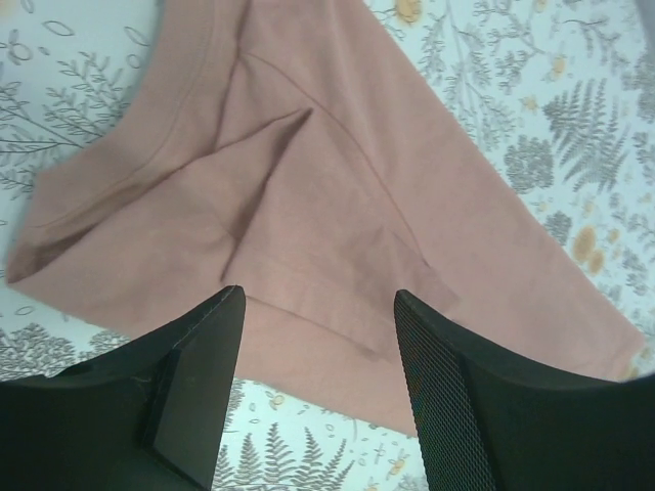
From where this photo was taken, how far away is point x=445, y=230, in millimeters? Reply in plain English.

Seen from the camera, point x=445, y=230 lies at a depth of 321 mm.

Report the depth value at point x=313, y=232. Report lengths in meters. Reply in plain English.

Point x=313, y=232 is at a depth of 0.262 m.

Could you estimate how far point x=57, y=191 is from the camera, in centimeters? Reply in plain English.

The range from the camera to point x=57, y=191 is 19.1 cm.

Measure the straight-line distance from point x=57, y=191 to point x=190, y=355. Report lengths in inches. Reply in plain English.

From point x=57, y=191 to point x=190, y=355 it is 5.8 in.

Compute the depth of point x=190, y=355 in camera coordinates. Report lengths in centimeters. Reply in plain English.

The distance from the camera to point x=190, y=355 is 9.2 cm.

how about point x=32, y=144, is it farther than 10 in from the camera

no

